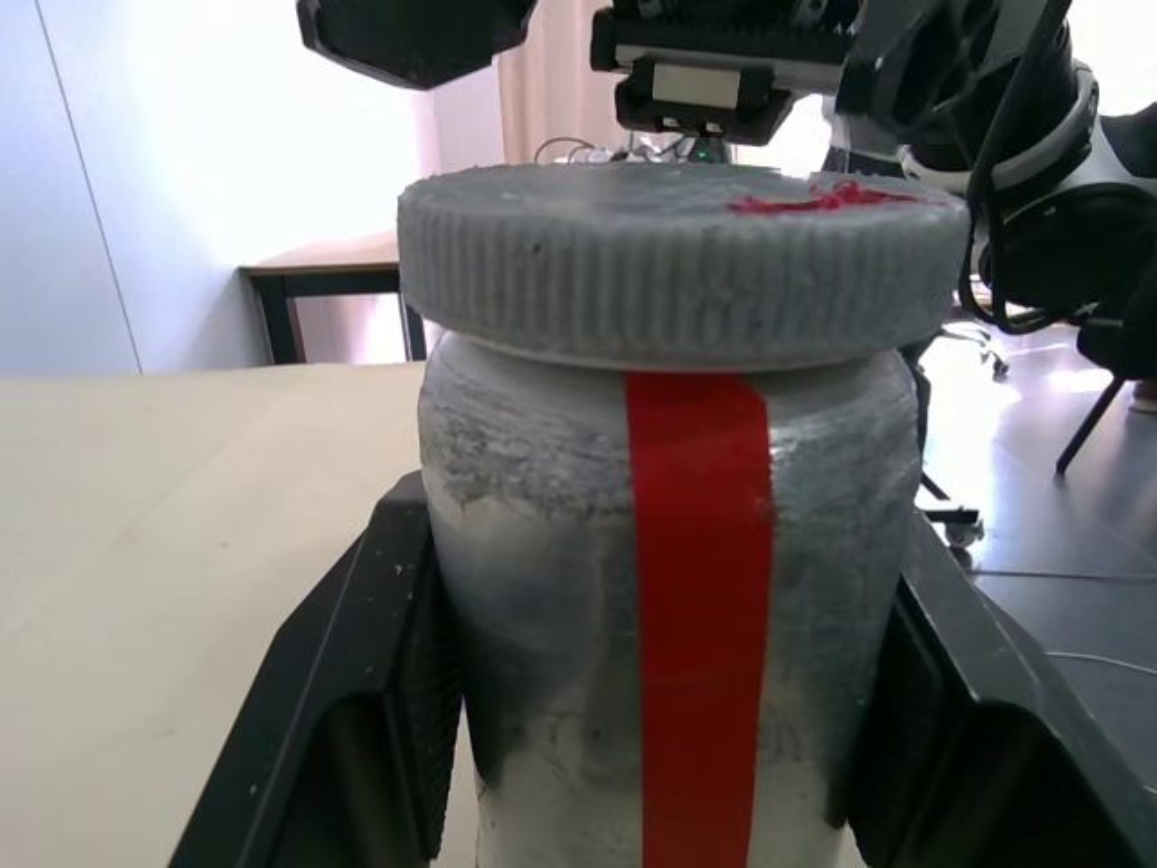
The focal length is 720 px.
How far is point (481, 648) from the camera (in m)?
0.07
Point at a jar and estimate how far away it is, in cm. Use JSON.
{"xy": [669, 405], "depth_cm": 5.6}
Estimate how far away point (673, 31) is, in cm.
12.5
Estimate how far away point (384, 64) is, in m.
0.11
